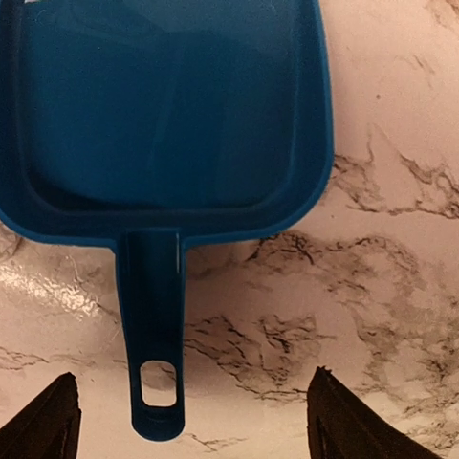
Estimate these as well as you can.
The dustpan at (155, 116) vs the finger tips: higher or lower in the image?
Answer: higher
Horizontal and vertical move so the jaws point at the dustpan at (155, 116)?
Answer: left 1.3 centimeters, up 7.4 centimeters
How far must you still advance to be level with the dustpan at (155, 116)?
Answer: 5.9 centimeters
